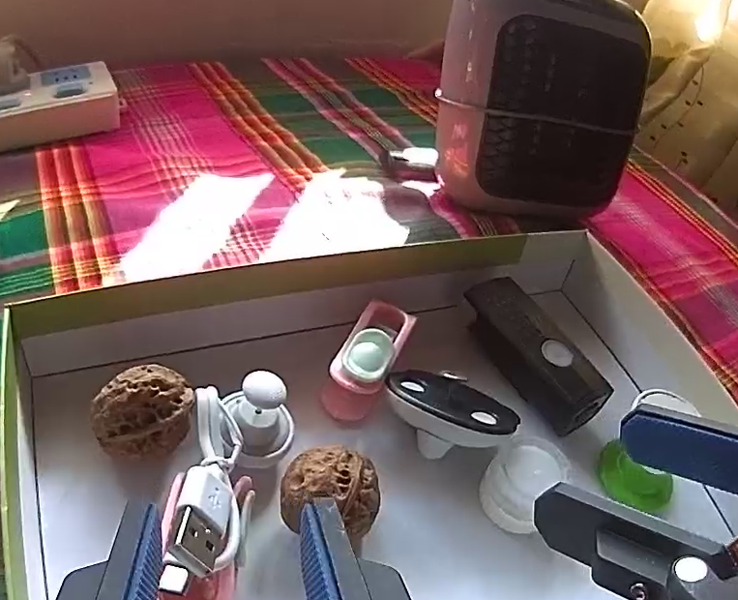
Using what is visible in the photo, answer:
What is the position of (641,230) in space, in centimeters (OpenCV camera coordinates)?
(18.1, -4.8, 36.2)

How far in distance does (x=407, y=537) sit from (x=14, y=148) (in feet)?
1.019

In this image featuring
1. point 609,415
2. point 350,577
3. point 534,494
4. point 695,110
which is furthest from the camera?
point 695,110

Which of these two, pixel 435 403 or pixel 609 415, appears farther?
pixel 609 415

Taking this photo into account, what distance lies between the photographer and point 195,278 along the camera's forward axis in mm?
187

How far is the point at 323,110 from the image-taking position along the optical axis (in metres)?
0.403

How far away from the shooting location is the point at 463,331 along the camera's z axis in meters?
0.241

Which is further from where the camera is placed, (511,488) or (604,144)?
(604,144)

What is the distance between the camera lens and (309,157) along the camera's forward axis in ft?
1.123

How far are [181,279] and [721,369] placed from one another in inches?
10.26

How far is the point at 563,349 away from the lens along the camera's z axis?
213 millimetres

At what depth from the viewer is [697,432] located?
0.148 metres

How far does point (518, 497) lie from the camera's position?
17.0 cm

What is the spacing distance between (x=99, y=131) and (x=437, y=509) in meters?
0.295

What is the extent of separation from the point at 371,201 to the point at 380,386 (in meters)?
0.144

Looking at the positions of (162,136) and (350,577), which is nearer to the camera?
(350,577)

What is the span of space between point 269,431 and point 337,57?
1.388ft

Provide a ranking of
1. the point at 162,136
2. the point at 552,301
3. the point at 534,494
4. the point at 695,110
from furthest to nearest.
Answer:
the point at 695,110 > the point at 162,136 > the point at 552,301 > the point at 534,494

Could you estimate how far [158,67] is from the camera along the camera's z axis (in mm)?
433

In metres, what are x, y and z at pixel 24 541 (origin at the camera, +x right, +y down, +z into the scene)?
(-0.084, 0.060, 0.121)

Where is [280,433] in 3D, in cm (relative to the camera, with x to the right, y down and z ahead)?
(-2.6, 3.9, 17.2)

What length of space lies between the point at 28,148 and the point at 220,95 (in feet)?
0.477

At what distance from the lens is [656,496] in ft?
0.632
